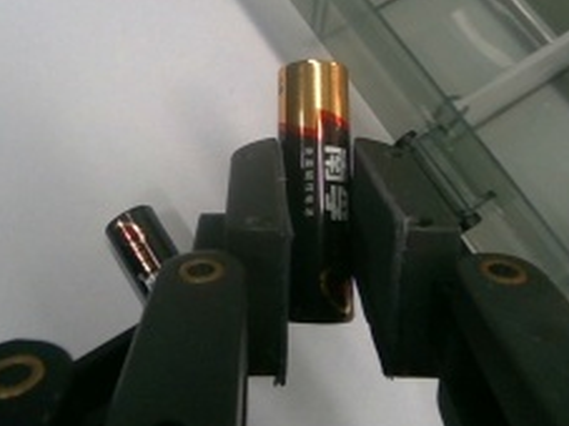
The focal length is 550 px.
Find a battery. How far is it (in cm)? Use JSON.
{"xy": [314, 121], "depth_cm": 9.0}
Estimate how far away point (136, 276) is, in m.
0.140
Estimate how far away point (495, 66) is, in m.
0.168
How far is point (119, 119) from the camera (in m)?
0.166
